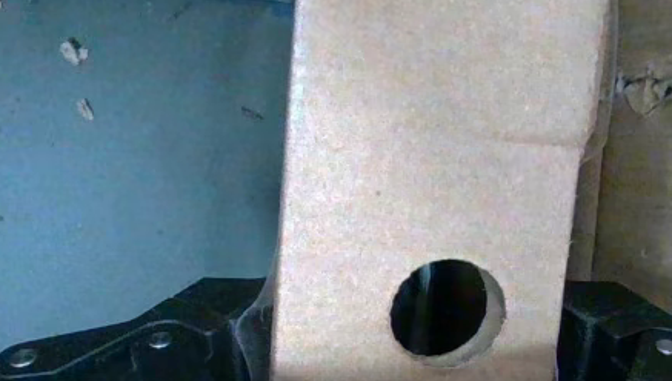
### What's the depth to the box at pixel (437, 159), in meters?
0.115

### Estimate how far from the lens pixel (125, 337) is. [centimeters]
11.4

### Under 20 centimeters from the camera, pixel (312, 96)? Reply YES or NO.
YES

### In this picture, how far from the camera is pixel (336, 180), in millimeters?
114

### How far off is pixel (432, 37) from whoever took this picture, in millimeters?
113

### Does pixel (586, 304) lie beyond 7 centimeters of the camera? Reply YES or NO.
YES

